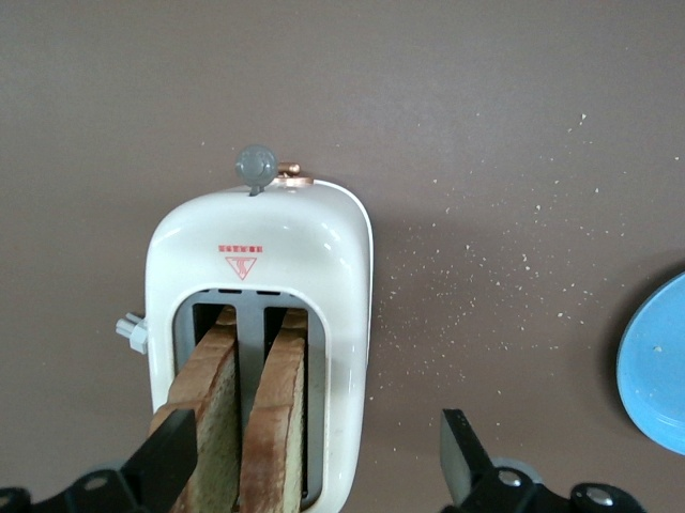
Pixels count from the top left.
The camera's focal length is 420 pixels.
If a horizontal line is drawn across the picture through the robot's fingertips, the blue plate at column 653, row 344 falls above it.
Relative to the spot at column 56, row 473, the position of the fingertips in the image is higher.
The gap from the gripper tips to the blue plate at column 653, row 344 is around 37 cm.
